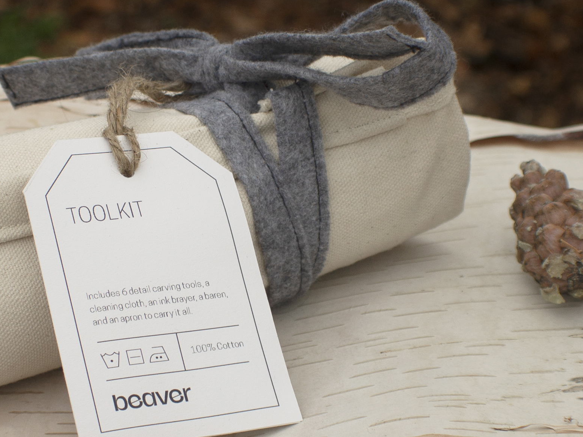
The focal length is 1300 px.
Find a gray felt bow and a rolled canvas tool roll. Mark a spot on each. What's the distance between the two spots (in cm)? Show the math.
Gray felt bow: at (241, 96), depth ≈ 48.5 cm
Rolled canvas tool roll: at (249, 110), depth ≈ 48.2 cm
Offset across the image ≈ 0.6 cm
Depth offset = 48.5 − 48.2 = 0.3 cm
Straight-line distance = √(offset across the image² + depth offset²) = √(0.6² + 0.3²) = 0.7 cm
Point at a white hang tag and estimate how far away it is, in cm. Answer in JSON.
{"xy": [155, 295], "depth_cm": 44.1}
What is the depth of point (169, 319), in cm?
44.1
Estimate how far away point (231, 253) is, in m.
0.455
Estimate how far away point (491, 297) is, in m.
0.505
